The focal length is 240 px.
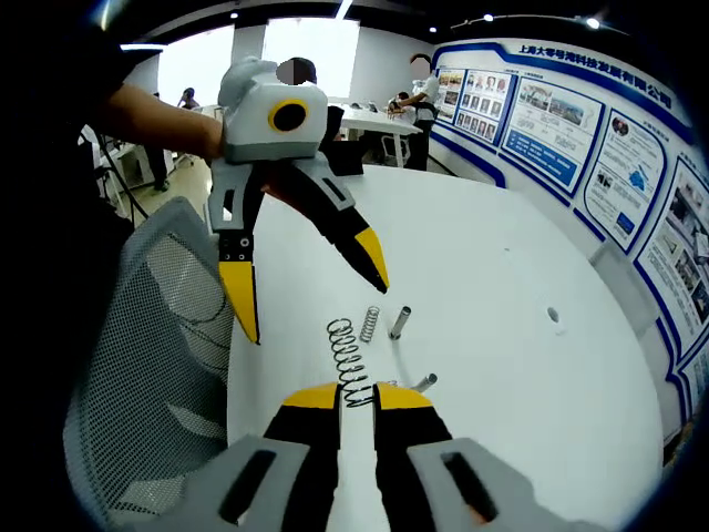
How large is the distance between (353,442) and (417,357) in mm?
137

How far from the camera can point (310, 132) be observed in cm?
14.9

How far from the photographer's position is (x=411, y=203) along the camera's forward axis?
603 mm

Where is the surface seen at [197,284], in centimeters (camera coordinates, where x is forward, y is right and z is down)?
(27.4, -22.6, 1.4)

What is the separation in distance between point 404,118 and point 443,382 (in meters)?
2.860

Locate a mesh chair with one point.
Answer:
(155, 331)

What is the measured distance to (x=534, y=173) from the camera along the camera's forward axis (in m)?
1.785

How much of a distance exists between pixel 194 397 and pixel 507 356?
1.474 feet

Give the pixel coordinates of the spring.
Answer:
(349, 359)

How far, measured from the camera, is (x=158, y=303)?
0.676ft

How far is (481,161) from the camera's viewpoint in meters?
2.602

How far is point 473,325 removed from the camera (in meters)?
0.335

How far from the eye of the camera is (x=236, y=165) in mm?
143

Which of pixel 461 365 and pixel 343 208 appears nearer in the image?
pixel 343 208

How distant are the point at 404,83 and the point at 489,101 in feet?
6.863

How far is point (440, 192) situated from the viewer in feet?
2.309

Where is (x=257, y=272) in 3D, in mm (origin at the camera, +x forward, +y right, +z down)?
(355, -163, -4)

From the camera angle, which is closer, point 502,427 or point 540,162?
point 502,427

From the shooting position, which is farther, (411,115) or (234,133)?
(411,115)
